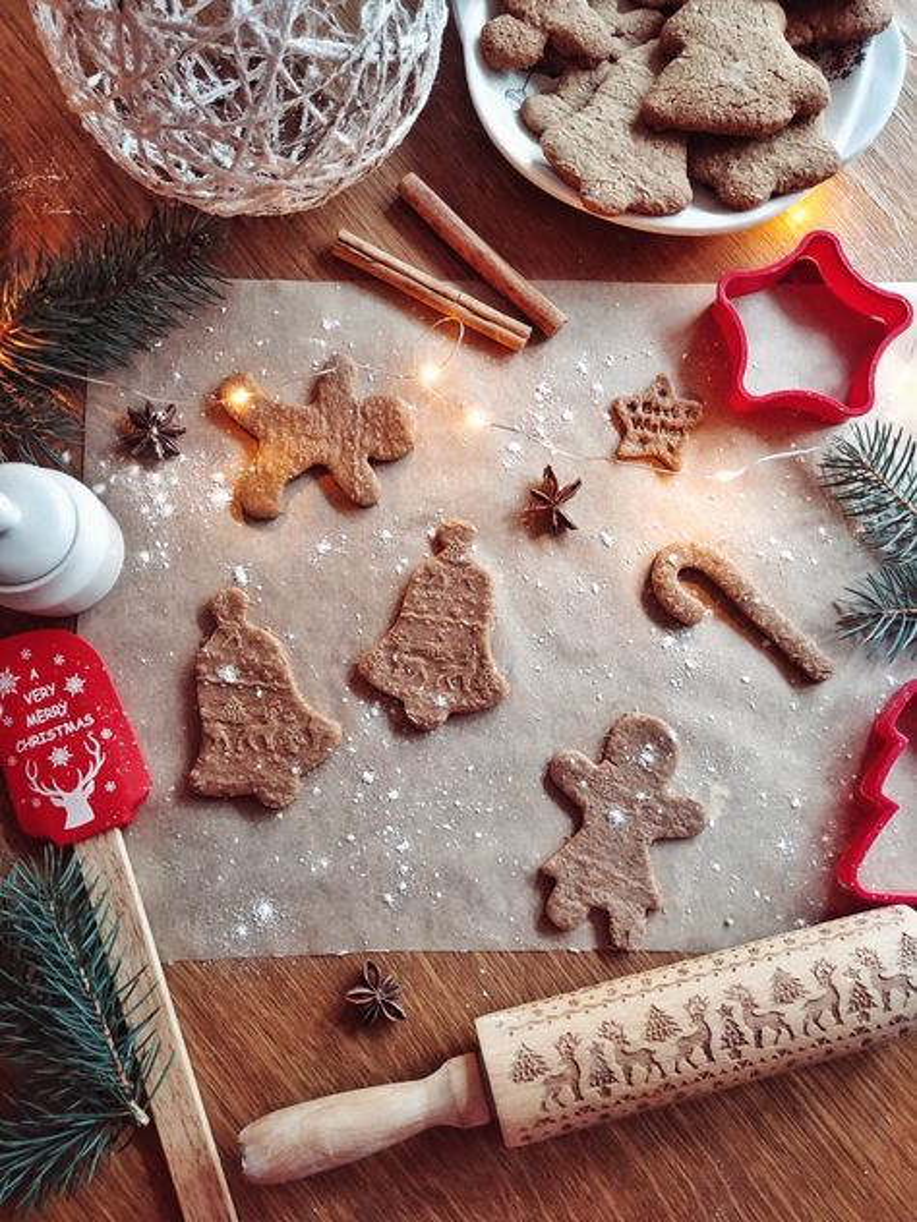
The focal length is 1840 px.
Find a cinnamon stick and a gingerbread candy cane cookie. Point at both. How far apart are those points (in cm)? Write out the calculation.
Cinnamon stick: at (432, 290), depth ~ 69.0 cm
Gingerbread candy cane cookie: at (739, 596), depth ~ 68.2 cm
Gap in the image plane ~ 16.2 cm
Depth gap = 69.0 - 68.2 = 0.8 cm
Total distance = sqrt(gap in the image plane**2 + depth gap**2) = sqrt(16.2**2 + 0.8**2) = 16.2 cm
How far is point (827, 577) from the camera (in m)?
0.692
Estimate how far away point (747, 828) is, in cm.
67.5
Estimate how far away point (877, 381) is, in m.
0.704
